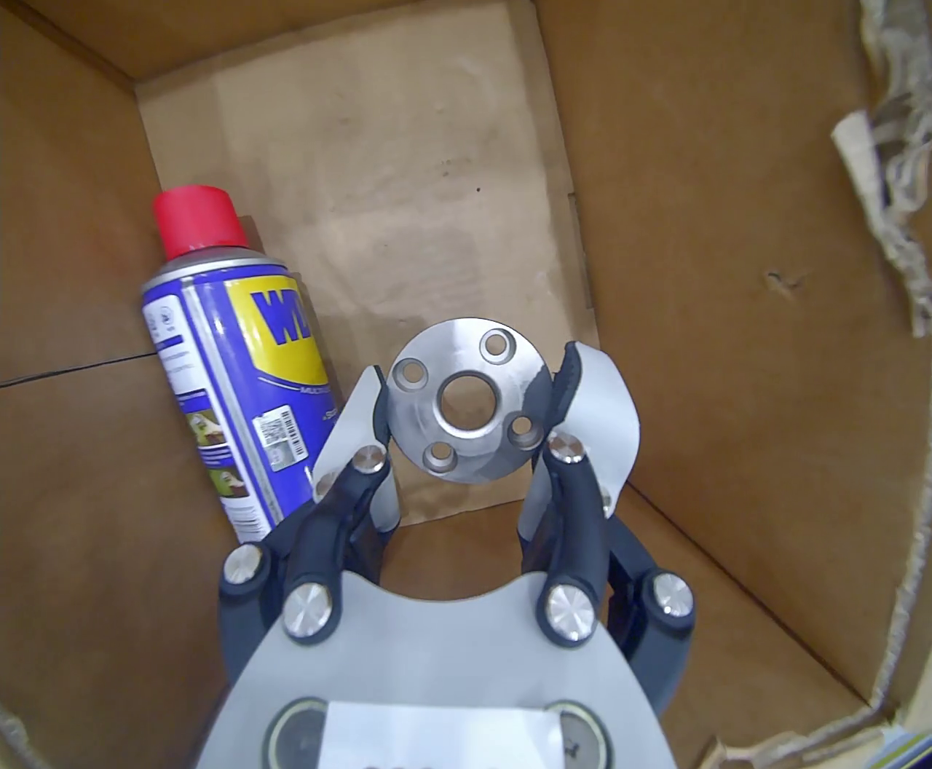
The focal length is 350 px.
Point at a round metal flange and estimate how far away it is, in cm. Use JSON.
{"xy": [448, 351], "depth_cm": 11.8}
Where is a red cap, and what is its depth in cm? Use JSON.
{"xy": [195, 217], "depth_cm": 14.2}
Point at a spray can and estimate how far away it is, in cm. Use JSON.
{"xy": [224, 313], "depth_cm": 13.5}
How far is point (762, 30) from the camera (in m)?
0.072
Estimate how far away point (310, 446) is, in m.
0.153
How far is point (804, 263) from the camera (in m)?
0.083
